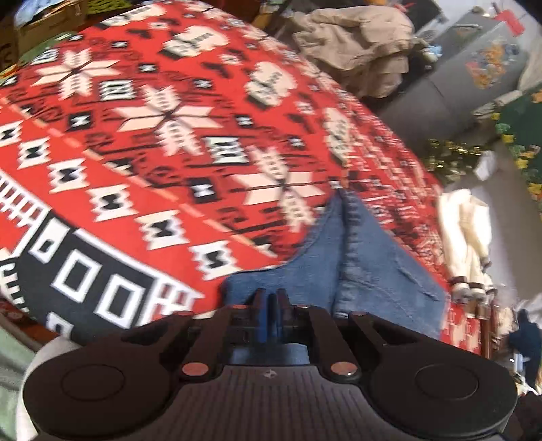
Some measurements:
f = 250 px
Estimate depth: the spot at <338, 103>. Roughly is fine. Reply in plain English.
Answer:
The camera is separated from the spot at <338, 103> by 41 cm.
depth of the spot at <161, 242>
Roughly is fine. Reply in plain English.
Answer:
The distance from the camera to the spot at <161, 242> is 16 cm.
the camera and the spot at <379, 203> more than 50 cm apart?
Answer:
Nope.
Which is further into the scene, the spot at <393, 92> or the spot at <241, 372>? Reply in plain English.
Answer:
Of the spot at <393, 92> and the spot at <241, 372>, the one sitting further away is the spot at <393, 92>.
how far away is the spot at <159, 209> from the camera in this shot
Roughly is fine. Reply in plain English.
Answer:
The spot at <159, 209> sits 17 cm from the camera.
